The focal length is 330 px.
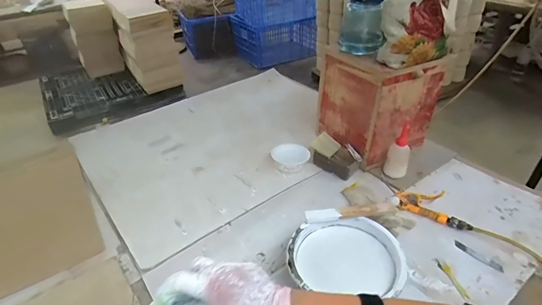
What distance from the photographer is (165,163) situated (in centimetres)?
104.9

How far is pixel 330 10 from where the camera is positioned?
103.52 inches

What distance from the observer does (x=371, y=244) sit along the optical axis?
69.7cm

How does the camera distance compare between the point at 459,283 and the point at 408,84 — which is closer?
the point at 459,283

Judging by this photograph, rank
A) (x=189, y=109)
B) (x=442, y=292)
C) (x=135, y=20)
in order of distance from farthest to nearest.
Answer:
(x=135, y=20)
(x=189, y=109)
(x=442, y=292)

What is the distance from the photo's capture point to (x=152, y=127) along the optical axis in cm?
121.6

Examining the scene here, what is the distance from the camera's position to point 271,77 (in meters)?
1.54

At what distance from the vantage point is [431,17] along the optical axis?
794 millimetres

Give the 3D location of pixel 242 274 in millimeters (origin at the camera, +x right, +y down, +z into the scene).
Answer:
(-28, 120, 324)

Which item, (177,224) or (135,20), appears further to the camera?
(135,20)

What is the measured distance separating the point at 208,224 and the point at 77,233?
33.6 centimetres

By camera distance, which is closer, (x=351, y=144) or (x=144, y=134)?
(x=351, y=144)

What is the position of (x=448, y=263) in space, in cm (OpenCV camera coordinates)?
(38.6, 24.1, 71.6)

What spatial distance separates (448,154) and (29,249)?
1196 millimetres

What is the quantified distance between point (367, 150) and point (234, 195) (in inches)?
15.78

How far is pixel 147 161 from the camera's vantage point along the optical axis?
1.06 m

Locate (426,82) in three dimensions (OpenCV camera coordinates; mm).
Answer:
(427, -193, 903)

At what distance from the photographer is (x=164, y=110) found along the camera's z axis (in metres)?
1.31

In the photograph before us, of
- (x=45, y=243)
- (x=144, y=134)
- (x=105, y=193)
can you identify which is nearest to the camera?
(x=45, y=243)

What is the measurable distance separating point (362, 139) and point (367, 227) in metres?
0.32

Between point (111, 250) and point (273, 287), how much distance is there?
600 millimetres

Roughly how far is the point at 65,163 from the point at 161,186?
367 millimetres

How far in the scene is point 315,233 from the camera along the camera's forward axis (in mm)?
729
